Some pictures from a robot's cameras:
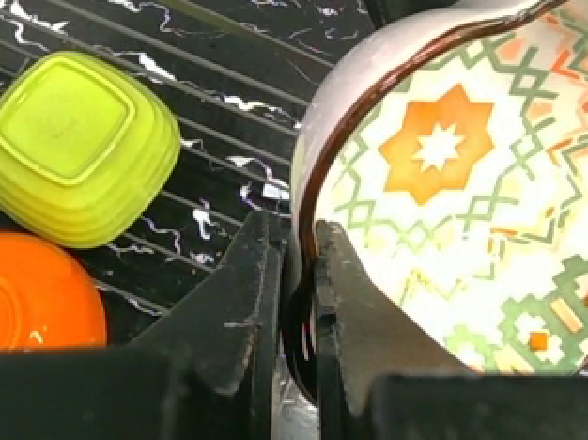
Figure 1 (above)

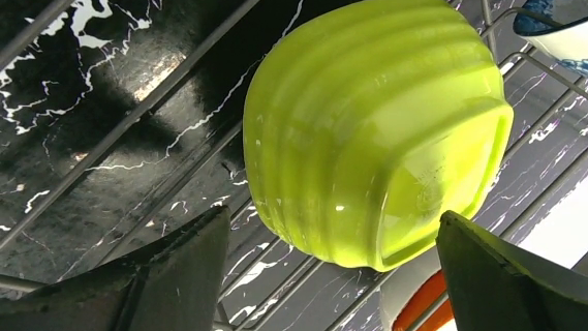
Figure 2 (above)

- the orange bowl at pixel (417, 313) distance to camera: 28 centimetres.
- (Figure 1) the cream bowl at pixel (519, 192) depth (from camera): 17 centimetres.
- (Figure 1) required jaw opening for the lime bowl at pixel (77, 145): 10 centimetres.
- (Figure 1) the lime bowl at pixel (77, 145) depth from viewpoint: 37 centimetres.
